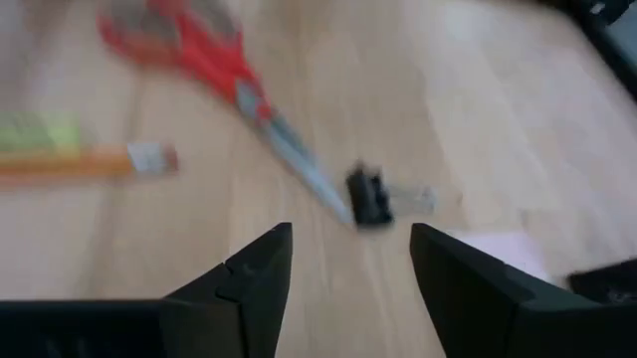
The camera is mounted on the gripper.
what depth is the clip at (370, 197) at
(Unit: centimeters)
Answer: 17.3 cm
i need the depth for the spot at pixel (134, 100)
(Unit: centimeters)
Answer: 16.6 cm
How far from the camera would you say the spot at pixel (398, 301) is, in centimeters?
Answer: 15.9 cm
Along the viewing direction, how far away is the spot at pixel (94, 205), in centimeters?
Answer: 13.5 cm
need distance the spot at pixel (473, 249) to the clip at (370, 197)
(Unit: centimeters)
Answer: 9.3 cm
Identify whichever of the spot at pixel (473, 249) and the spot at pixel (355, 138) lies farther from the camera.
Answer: the spot at pixel (355, 138)
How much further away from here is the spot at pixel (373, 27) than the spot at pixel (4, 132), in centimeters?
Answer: 13.4 cm
